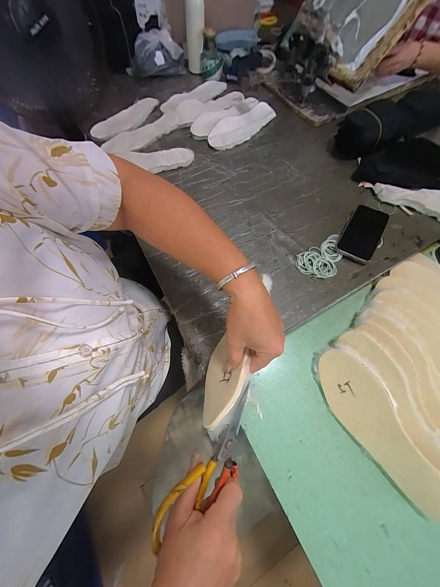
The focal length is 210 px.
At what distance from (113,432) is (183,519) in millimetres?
117

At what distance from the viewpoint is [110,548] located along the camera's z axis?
82.3 cm

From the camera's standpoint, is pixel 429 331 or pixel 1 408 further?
pixel 429 331

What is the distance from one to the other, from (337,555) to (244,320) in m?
0.41

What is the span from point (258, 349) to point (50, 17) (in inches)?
37.51

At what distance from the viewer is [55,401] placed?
18.5 centimetres

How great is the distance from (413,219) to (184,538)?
728 mm

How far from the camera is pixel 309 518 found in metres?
0.33

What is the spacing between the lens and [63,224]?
22.7 centimetres

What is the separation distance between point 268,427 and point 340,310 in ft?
0.95

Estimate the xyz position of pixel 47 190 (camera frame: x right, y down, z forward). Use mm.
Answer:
(-163, -98, 195)

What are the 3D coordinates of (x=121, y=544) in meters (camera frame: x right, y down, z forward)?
(-0.394, 1.007, 0.832)

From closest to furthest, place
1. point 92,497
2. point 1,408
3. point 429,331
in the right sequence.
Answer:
point 1,408, point 429,331, point 92,497

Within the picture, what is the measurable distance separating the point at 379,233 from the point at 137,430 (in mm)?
1251

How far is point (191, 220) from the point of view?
24.3 cm

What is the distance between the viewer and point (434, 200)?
0.51 m

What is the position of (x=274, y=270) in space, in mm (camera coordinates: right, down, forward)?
(119, -50, 457)

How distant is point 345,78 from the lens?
61.8cm

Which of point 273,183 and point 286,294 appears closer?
point 286,294

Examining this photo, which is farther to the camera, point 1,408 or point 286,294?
point 286,294

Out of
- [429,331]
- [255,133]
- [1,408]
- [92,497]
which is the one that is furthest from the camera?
[92,497]

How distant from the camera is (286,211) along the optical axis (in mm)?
529

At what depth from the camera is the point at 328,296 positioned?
16.75 inches
